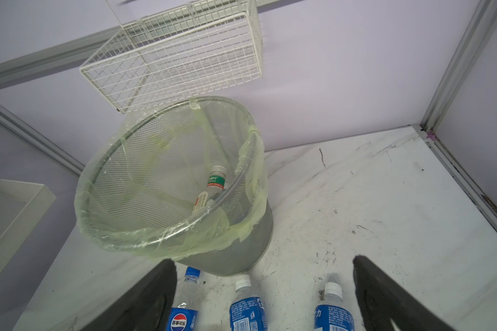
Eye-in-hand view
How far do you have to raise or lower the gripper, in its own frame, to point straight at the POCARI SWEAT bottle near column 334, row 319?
25.0 centimeters down

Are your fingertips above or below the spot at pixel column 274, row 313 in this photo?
Above

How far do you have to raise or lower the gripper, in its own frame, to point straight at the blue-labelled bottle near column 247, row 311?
27.8 centimeters down

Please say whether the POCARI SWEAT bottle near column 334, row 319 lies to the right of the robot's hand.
Yes

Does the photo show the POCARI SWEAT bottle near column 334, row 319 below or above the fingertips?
Below

